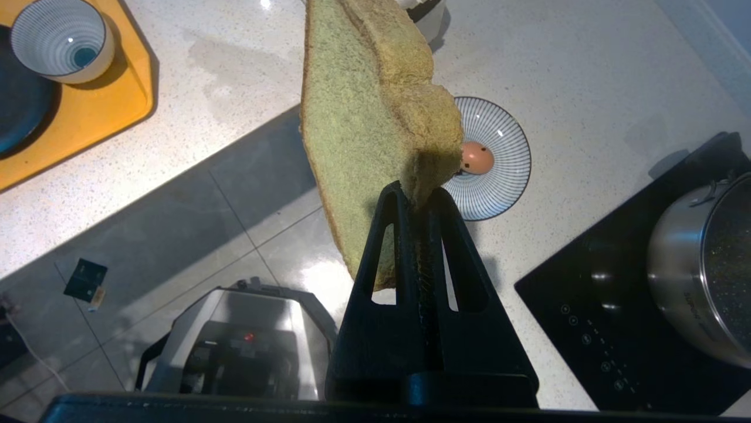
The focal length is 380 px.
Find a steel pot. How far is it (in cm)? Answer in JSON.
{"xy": [700, 241], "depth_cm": 44.7}
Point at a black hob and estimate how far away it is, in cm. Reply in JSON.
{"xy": [640, 369], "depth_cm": 53.3}
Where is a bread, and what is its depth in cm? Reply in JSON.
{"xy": [379, 116], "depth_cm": 12.6}
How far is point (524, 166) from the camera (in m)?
0.542
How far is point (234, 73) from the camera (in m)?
0.566
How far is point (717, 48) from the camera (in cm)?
60.0
